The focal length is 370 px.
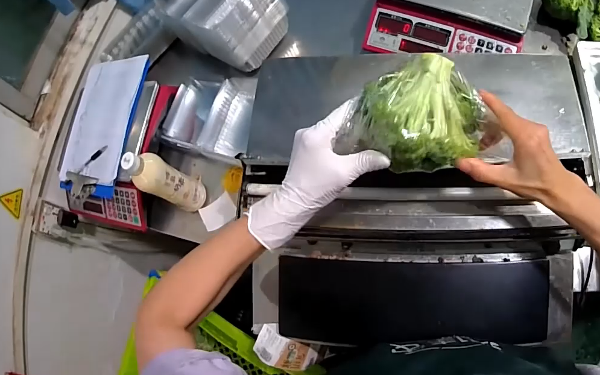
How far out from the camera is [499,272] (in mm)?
440

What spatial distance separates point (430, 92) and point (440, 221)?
17.7 cm

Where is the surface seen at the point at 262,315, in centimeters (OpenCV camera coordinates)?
(-6.5, 19.6, 55.0)

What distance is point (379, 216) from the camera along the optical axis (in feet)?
1.538

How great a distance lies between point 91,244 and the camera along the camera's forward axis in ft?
3.073

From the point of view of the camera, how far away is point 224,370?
300mm

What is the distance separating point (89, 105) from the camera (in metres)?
0.769

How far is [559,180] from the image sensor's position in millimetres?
299

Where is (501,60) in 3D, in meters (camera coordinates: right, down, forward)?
(0.284, -0.179, 0.449)

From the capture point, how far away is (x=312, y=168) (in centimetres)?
35.8

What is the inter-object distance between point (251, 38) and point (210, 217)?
353mm

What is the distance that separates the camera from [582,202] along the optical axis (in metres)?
0.292

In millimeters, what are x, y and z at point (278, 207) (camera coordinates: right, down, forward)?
(-22, 20, 370)

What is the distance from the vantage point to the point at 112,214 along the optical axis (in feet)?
2.454

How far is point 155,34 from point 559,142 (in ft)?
2.972
